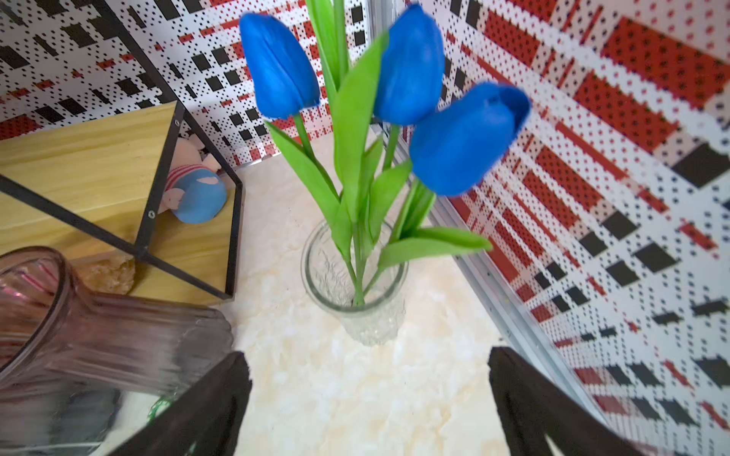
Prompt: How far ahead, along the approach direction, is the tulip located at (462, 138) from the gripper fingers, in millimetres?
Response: ~32 mm

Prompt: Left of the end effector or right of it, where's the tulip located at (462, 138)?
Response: right

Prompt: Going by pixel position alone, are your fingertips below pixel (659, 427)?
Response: no

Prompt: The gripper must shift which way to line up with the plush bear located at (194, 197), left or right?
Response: left

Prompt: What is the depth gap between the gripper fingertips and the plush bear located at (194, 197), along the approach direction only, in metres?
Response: ~0.304 m

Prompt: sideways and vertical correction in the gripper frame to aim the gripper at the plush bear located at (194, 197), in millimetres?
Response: left 270 mm, down 52 mm

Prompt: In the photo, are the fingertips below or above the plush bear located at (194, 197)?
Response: below

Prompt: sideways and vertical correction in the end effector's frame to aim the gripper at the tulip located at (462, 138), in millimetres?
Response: right 33 mm, up 73 mm

